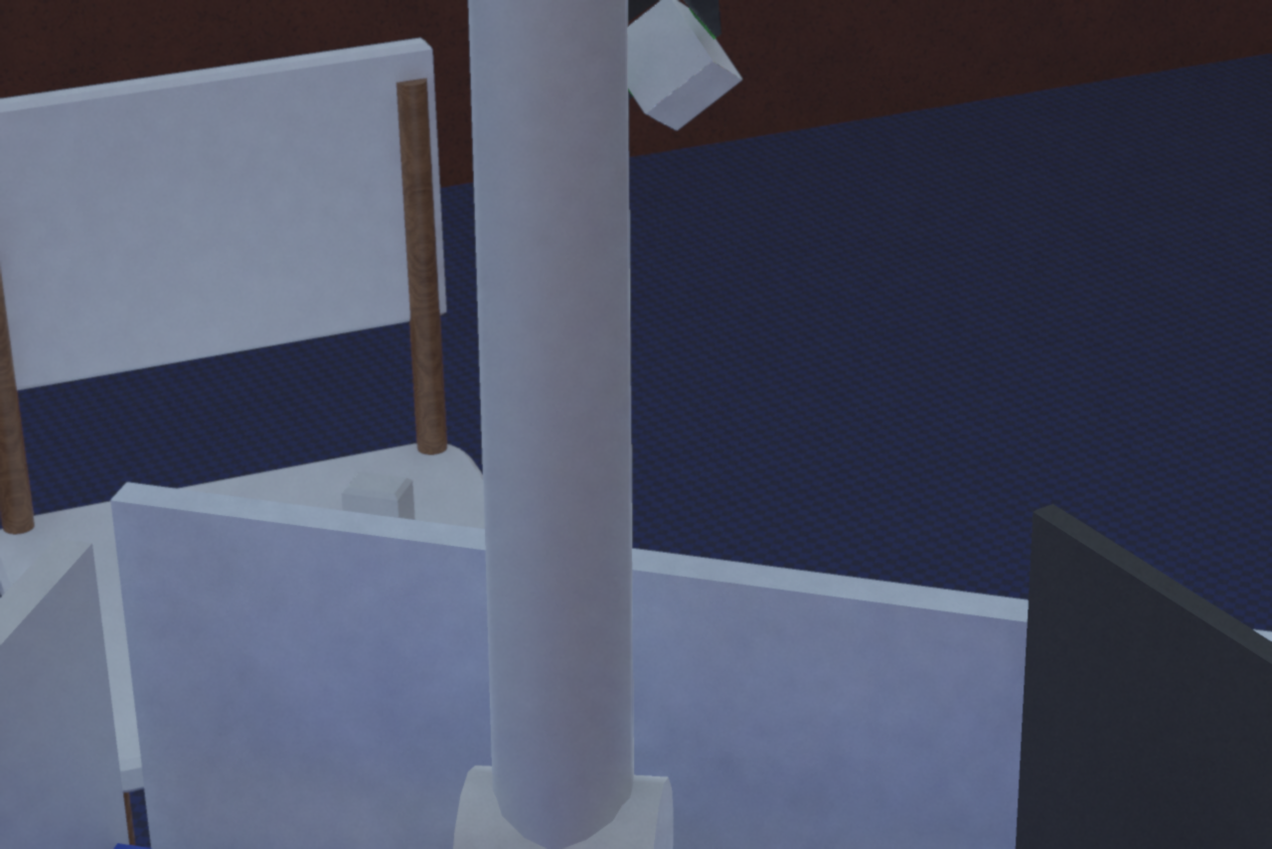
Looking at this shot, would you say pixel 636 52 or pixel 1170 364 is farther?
pixel 1170 364

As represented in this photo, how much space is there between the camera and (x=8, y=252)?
242.9cm

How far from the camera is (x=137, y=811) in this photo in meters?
2.95

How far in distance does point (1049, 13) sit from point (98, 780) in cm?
338.1

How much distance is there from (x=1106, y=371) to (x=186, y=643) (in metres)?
2.42

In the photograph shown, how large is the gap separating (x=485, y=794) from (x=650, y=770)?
0.693ft

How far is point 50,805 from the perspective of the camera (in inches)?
56.49

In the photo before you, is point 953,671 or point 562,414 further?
point 953,671

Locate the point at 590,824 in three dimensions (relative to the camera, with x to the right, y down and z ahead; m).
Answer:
(-0.020, 0.176, 1.273)

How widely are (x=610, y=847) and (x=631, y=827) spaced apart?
13mm

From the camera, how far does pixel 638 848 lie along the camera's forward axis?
1271 millimetres

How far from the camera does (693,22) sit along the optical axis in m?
1.57

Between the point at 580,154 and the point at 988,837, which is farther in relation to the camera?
the point at 988,837

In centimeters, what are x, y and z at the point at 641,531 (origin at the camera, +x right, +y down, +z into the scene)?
(0.7, 12.7, 344.1)

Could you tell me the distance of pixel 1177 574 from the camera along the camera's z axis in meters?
3.33

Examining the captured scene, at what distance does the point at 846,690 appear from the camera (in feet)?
4.70

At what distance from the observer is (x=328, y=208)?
251.7cm
